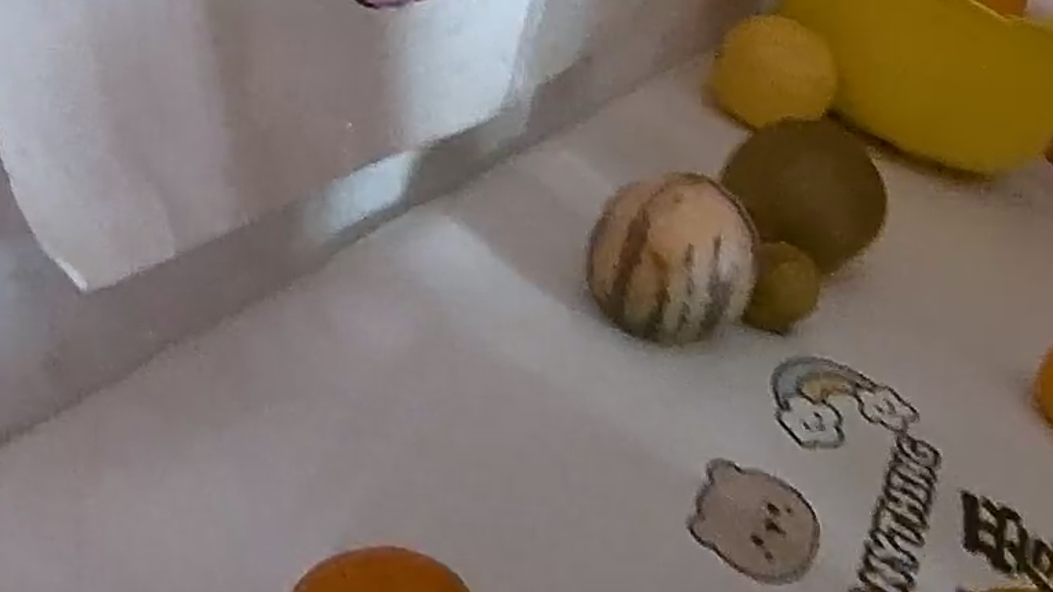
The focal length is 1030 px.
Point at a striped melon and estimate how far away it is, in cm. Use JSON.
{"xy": [673, 242], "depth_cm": 26.7}
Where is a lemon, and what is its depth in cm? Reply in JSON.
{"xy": [772, 62], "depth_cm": 42.6}
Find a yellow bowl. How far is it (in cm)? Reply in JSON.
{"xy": [964, 87], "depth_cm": 41.7}
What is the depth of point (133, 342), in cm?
22.9
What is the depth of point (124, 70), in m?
0.17
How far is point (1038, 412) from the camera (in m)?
0.30
